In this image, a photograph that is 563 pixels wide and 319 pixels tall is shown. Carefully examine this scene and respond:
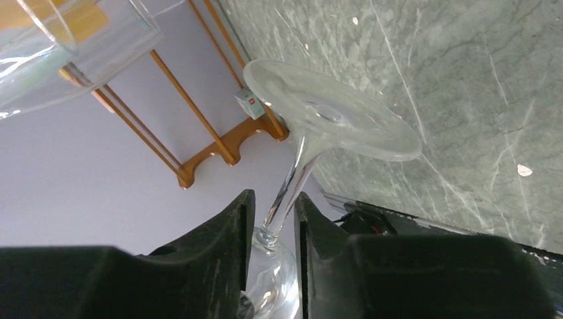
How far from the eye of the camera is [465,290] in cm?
3.1

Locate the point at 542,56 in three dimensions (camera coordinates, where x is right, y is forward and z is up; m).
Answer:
(0.117, 0.130, 0.046)

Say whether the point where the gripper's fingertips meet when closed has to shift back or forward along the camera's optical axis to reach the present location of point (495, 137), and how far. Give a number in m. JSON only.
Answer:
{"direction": "forward", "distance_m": 0.033}

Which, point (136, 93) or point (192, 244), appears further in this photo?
point (136, 93)

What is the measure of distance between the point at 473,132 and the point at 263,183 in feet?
2.263

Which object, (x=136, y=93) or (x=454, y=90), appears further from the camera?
(x=136, y=93)

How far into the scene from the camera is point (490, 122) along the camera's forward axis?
0.178 m

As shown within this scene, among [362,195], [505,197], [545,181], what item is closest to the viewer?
[545,181]

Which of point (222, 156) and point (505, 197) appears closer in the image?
point (505, 197)

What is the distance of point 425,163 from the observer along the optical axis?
27.2cm

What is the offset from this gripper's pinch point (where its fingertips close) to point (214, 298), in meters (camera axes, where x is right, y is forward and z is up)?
(-0.011, -0.084, -0.013)

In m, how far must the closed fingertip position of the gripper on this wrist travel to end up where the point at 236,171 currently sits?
0.709

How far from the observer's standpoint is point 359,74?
27.4 cm

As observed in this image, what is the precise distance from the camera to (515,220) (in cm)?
21.4

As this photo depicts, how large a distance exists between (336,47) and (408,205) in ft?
0.736

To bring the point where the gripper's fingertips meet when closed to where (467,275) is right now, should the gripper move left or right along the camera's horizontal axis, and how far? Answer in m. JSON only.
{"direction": "right", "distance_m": 0.026}

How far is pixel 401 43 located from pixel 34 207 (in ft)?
3.264

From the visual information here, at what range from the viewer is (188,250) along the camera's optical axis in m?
0.072

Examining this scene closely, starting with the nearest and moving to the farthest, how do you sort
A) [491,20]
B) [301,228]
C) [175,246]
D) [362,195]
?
[175,246] < [301,228] < [491,20] < [362,195]

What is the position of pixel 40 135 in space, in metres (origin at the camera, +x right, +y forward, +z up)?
(-0.683, 0.790, 0.062)

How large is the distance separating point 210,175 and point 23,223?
520mm

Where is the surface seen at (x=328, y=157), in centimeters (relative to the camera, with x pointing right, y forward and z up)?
(8.2, 56.7, 0.1)

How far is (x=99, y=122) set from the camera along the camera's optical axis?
80.8 cm

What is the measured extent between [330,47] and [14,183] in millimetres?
948

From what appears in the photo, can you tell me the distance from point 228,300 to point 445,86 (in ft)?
0.614

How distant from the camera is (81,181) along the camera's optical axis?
31.43 inches

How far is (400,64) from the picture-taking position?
8.52 inches
